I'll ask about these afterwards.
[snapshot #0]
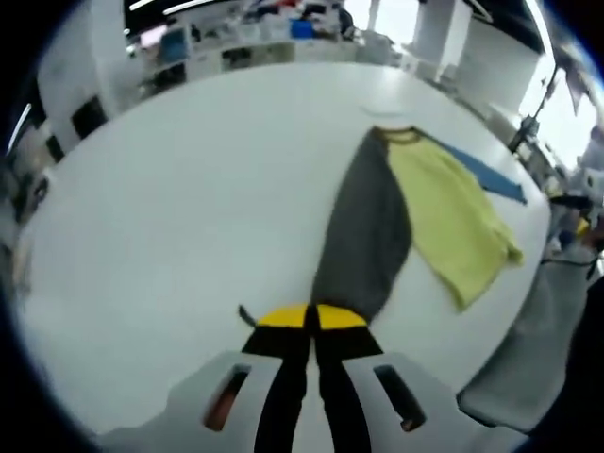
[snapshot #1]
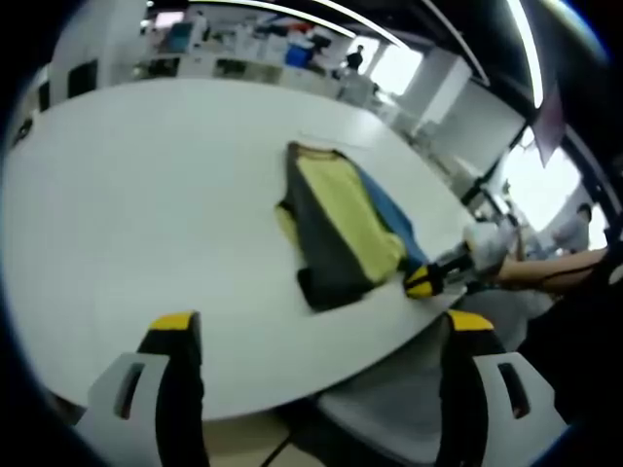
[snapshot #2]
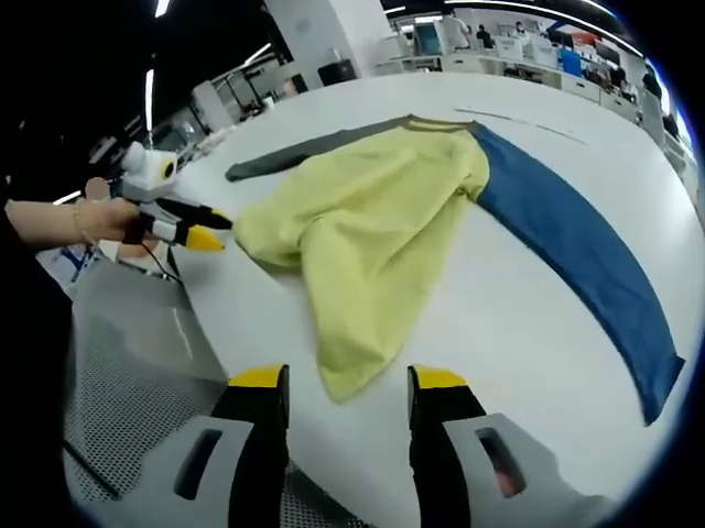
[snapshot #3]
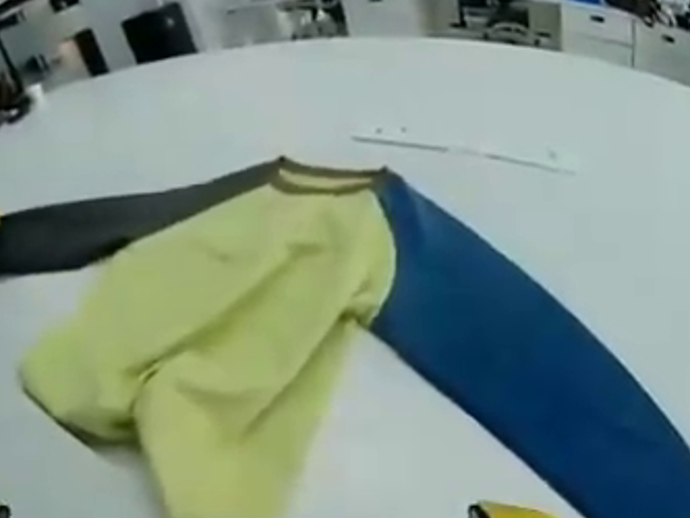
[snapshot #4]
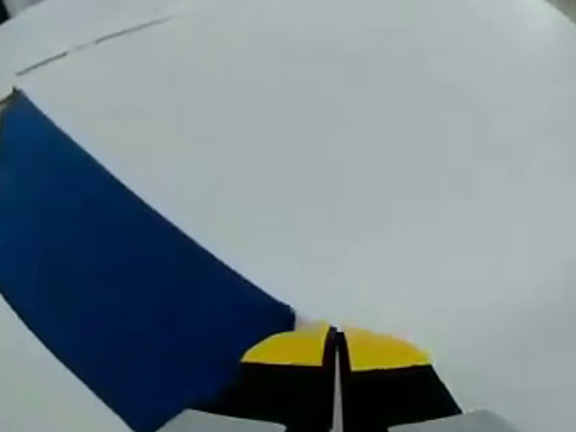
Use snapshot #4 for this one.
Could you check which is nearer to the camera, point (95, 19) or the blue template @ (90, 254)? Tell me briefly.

Pretty sure it's the blue template @ (90, 254).

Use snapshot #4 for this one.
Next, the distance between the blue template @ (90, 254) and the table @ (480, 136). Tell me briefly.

I get 9.2 inches.

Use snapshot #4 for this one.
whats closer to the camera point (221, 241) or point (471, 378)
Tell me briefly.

Point (471, 378) is in front.

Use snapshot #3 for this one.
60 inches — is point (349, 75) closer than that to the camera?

yes

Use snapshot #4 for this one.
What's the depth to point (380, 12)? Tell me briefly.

11.4 inches from the camera.

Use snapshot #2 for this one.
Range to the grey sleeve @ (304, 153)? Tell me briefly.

It's about 16.3 inches away.

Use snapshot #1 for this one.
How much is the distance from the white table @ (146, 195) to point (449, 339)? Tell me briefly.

approx 15.9 inches

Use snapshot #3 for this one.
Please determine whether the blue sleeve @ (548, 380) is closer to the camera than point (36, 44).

yes

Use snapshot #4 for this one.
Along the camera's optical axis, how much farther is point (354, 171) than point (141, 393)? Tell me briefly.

It's 2.0 inches farther away.

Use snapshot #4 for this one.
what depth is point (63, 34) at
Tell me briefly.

It's 18.5 inches away.

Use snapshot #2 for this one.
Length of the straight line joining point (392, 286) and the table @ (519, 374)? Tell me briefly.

About 4.5 inches apart.

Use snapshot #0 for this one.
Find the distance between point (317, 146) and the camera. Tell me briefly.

Looks like 14.0 inches.

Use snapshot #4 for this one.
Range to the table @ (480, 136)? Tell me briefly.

Approximately 7.1 inches.

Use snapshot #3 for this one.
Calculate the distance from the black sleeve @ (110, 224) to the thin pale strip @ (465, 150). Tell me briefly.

It comes to 17.4 inches.

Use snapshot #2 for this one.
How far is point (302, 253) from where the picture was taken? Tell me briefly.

7.4 inches from the camera.

